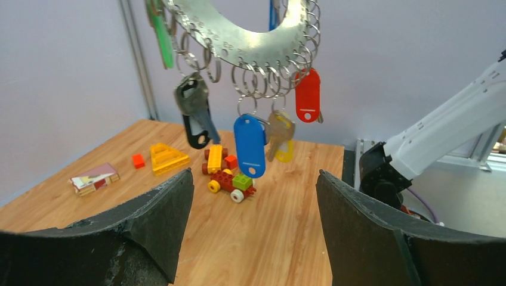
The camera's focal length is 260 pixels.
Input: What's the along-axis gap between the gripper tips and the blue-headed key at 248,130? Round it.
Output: 4 centimeters more.
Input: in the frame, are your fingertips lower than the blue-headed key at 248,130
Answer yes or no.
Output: Yes.
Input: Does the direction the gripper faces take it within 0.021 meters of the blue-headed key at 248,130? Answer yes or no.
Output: Yes
